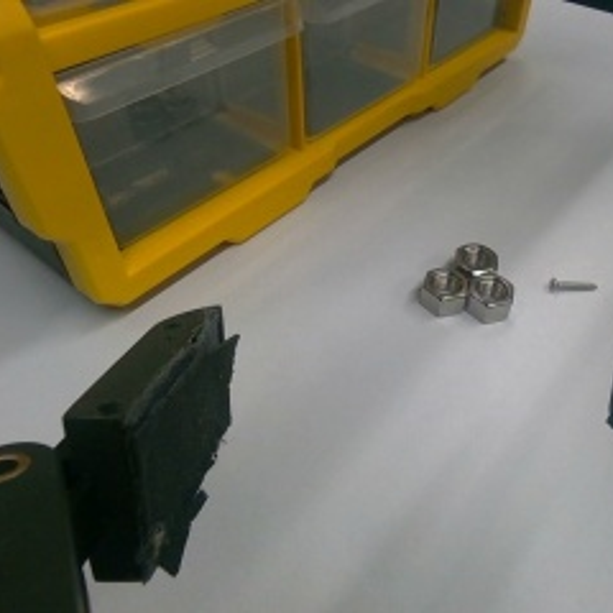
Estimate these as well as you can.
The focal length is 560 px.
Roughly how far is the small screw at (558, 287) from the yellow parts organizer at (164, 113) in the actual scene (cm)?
19.8 centimeters
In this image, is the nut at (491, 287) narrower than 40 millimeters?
Yes
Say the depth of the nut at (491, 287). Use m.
0.260 meters
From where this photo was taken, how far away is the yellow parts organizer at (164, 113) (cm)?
22.9 centimeters
